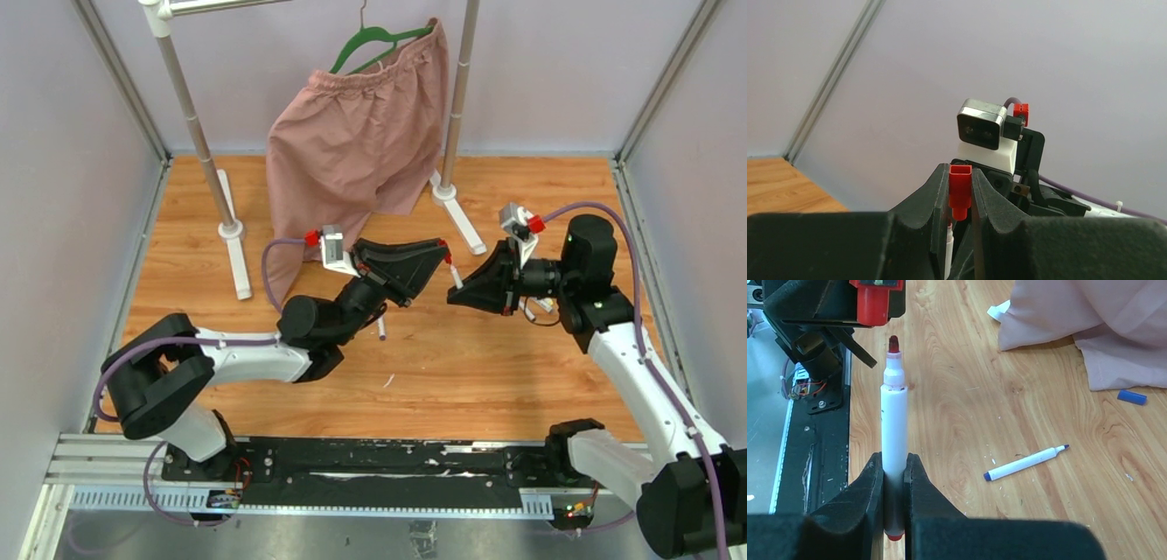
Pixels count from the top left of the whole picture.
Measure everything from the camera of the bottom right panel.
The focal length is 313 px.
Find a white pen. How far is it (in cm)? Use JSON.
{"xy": [894, 414], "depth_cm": 10.4}
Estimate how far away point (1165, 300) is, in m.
0.357
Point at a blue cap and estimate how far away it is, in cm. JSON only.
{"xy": [1131, 397], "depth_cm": 39.7}
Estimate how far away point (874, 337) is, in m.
0.649
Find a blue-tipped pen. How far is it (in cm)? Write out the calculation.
Pixel: (1025, 463)
Edges: (984, 478), (1068, 446)
Size in the image = √((1068 - 984)² + (478 - 446)²) = 90 px
Actual size ≈ 11.2 cm
Depth = focal length · actual size / size in the image = 313 · 11.2 / 90 = 39.0 cm
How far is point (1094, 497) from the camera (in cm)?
35.1
